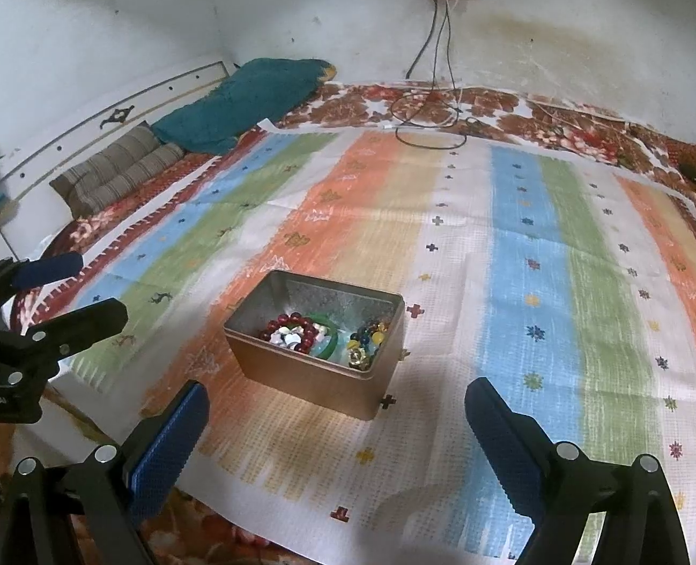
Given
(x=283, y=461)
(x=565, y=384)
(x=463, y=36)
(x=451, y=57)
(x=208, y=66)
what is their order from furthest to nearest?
1. (x=208, y=66)
2. (x=451, y=57)
3. (x=463, y=36)
4. (x=565, y=384)
5. (x=283, y=461)

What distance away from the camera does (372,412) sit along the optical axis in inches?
10.19

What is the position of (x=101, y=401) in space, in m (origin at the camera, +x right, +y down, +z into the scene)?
(-0.279, 0.132, 0.278)

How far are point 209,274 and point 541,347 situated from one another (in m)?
0.420

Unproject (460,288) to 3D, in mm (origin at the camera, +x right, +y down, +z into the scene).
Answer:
(131, 7, 368)

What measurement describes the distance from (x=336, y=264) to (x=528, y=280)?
24.6 cm

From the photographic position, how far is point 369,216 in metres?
0.498

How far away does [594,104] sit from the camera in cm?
73.9

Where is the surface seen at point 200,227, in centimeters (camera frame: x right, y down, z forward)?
(-25.8, -9.8, 53.3)

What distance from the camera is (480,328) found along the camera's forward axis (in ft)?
1.056

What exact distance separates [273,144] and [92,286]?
0.572 m

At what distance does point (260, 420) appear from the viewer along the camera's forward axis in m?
0.264

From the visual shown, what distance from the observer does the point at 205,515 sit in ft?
0.613

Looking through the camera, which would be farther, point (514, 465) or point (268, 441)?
point (268, 441)

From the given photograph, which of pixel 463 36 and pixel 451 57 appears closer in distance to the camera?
pixel 463 36

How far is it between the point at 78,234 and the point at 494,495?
0.868 meters

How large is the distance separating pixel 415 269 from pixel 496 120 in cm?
67.5

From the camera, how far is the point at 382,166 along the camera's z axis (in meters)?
0.624

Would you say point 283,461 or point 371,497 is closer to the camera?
point 371,497

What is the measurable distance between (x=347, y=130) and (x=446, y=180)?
375mm

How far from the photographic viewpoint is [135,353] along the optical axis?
12.85 inches

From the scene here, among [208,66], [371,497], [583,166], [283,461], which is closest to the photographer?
[371,497]

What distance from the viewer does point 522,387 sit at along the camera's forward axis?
0.266 metres
